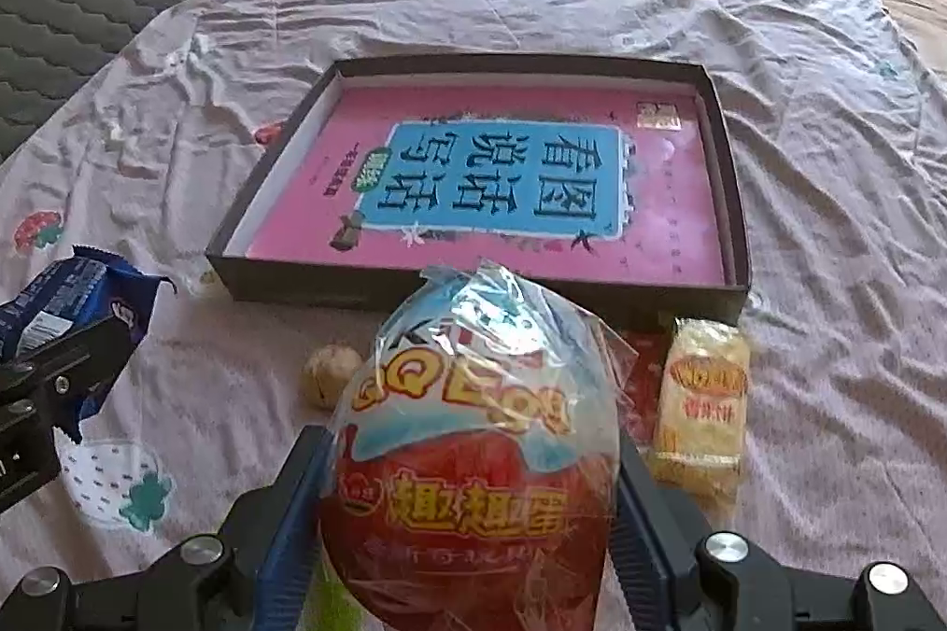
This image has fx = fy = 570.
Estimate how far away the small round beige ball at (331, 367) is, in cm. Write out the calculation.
Real size ≈ 3.4 cm
Opposite edges: (310, 401), (346, 345)
Apparent size = √((346 - 310)² + (401 - 345)²) = 67 px
Depth = focal length · real size / apparent size = 570 · 3.4 / 67 = 28.9 cm
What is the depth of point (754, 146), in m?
0.366
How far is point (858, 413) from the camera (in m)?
0.226
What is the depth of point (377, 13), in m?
0.563
